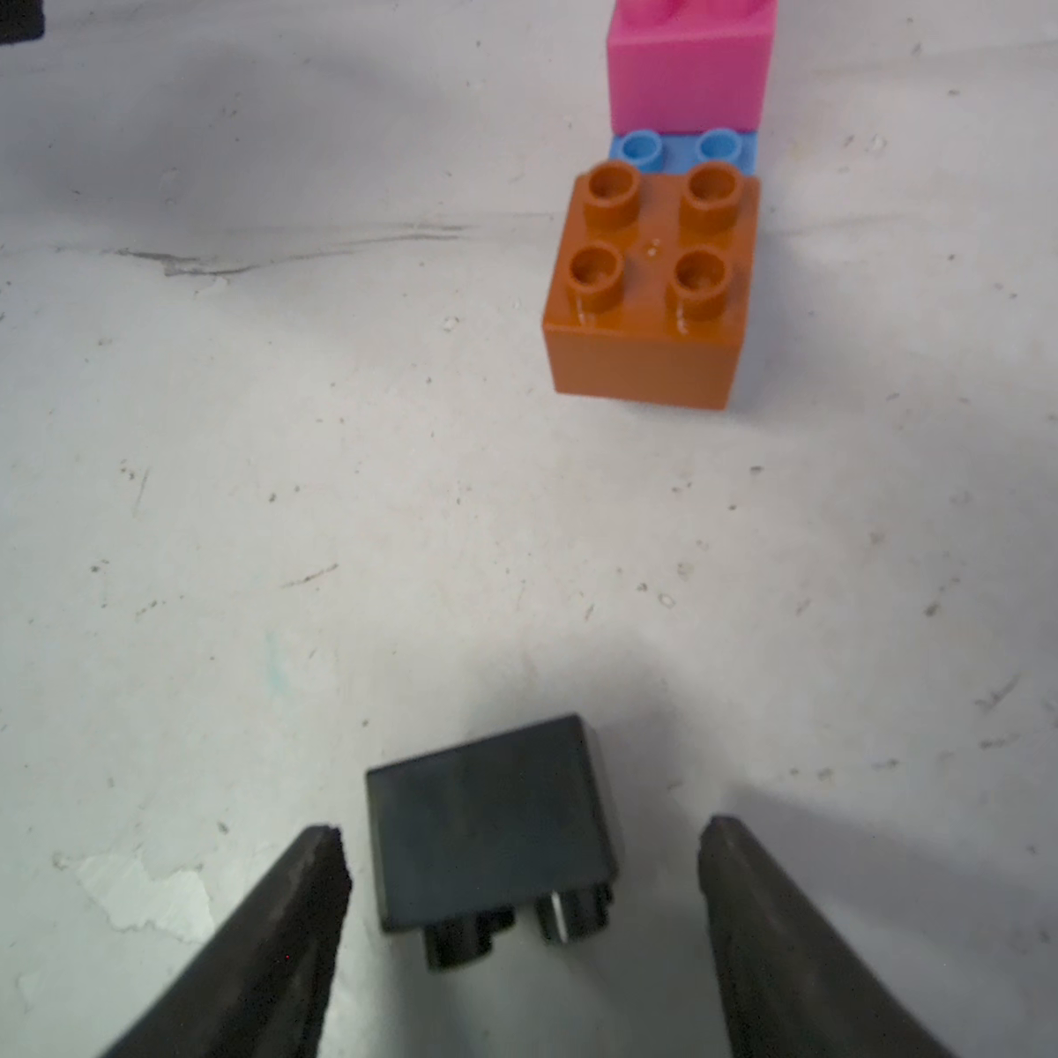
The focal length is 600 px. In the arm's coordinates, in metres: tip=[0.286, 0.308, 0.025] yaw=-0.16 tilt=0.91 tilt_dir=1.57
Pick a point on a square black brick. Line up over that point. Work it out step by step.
Square black brick: at (491, 824)
Going straight down, the gripper lands at: (518, 856)
Offset right in the image ~ 0.000 m
Offset up in the image ~ 0.005 m
Image right, in the arm's axes = (cos(yaw), sin(yaw)) = (cos(-0.16), sin(-0.16)) = (0.987, -0.159)
Image up, in the arm's axes = (-sin(yaw), cos(yaw)) = (0.159, 0.987)
Move = offset right * image right + offset up * image up = 0.000 * (0.987, -0.159) + 0.005 * (0.159, 0.987) = (0.001, 0.005) m
Target = tip + move = (0.286, 0.308) + (0.001, 0.005) = (0.287, 0.313) m
Distance to move = sqrt(0.001**2 + 0.005**2) = 0.005 m
Lined up to begin with (within 0.02 m)? 0.005 < 0.02, so yes
